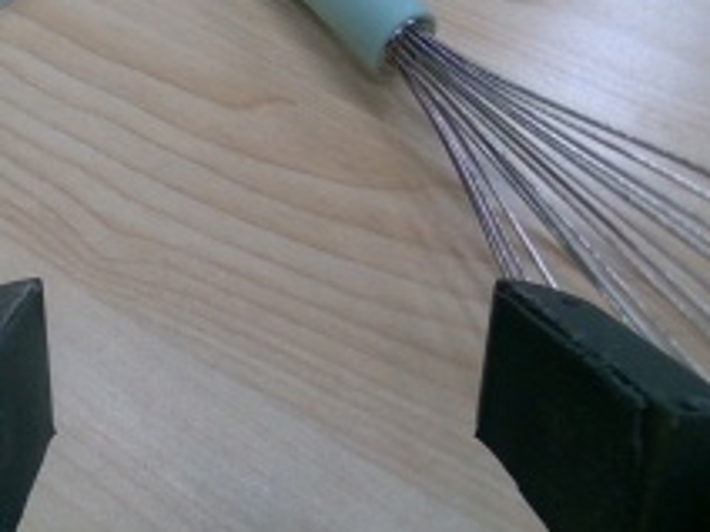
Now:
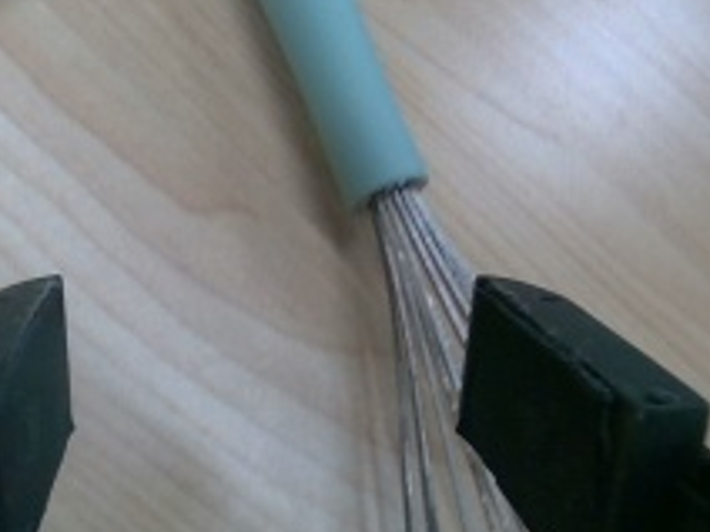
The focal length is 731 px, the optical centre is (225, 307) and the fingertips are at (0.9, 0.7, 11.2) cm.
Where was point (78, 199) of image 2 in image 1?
[133, 115]
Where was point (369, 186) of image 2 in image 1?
[380, 36]
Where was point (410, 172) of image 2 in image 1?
[414, 11]
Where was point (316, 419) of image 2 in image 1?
[401, 246]
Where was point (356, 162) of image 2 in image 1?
[360, 20]
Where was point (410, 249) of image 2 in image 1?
[445, 86]
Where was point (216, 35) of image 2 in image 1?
out of view
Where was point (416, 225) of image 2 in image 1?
[445, 58]
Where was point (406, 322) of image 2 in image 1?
[463, 157]
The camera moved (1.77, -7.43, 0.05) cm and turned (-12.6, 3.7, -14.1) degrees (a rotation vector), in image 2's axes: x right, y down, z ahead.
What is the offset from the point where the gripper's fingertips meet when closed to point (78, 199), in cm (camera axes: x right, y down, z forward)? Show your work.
Same point in image 1: (133, 115)
Lens distortion: small
Without the rotation = (133, 115) rotated by (12.6, -3.7, 14.1) degrees = (150, -97)
Parallax in y = -97 - 199 = -296 px
Pixels from centre = -97 - 307 = -404 px
Depth = (focal length * move down - pixels from centre * move ahead) / parallax = (731 * (-7.43) - (-404) * 0.05) / (-296) = (-5431.33 - (-20.2)) / (-296) = -5411.13 / (-296) = 18.3 cm
Right of the camera = (x - centre x) * depth / focal length = (78 - 225) * 18.3 / 731 = -3.7 cm
Down from the camera = (y - centre y) * depth / focal length = (199 - 307) * 18.3 / 731 = -2.7 cm
Offset = (right, down, depth) - fingertips = (-3.7, -2.7, 18.3) - (0.9, 0.7, 11.2) = (-4.6, -3.4, 7.1) cm
If I closed now, would that point be between the fingertips? no
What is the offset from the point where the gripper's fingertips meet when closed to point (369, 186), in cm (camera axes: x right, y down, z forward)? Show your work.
Same point in image 1: (380, 36)
Lens distortion: small
Without the rotation = (380, 36) rotated by (12.6, -3.7, 14.1) degrees = (433, -112)
Parallax in y = -112 - 186 = -298 px
Pixels from centre = -112 - 307 = -419 px
Depth = (focal length * move down - pixels from centre * move ahead) / parallax = (731 * (-7.43) - (-419) * 0.05) / (-298) = (-5431.33 - (-20.95)) / (-298) = -5410.38 / (-298) = 18.2 cm
Right of the camera = (x - centre x) * depth / focal length = (369 - 225) * 18.2 / 731 = 3.6 cm
Down from the camera = (y - centre y) * depth / focal length = (186 - 307) * 18.2 / 731 = -3.0 cm
Offset = (right, down, depth) - fingertips = (3.6, -3.0, 18.2) - (0.9, 0.7, 11.2) = (2.7, -3.7, 7.0) cm
If I closed now, would that point be between the fingertips? no
